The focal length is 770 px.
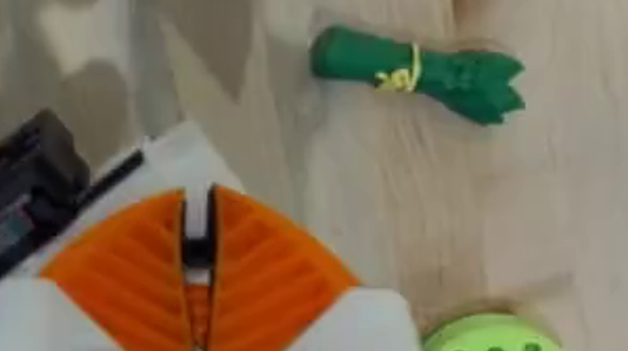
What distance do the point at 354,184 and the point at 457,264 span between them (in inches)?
2.88

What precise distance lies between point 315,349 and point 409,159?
260 millimetres

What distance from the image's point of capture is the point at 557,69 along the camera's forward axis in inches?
15.84

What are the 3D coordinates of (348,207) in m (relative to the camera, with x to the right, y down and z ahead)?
(0.017, 0.017, 0.404)

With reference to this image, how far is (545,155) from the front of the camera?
1.361ft

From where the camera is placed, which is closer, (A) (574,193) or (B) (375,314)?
(B) (375,314)

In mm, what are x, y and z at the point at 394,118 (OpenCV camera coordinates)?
(39, -29, 394)

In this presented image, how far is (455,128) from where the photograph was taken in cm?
40.1

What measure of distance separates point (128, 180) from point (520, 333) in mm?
288

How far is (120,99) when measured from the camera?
1.197 ft

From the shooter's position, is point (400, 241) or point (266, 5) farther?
point (400, 241)

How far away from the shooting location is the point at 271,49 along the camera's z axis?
371 millimetres

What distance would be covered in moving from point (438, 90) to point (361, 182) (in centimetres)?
6.1

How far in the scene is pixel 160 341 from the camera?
0.500 ft

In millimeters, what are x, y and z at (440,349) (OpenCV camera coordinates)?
(65, 92, 417)

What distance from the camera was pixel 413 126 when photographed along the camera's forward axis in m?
0.397

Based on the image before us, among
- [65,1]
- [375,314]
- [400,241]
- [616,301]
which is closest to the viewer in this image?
[375,314]

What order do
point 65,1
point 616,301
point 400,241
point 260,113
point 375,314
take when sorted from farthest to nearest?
point 616,301 → point 400,241 → point 260,113 → point 65,1 → point 375,314

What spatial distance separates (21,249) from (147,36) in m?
0.197

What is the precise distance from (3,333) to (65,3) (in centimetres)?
24.2

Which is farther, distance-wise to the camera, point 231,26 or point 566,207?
point 566,207

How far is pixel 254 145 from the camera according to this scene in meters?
0.384

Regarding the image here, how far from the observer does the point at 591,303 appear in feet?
1.465
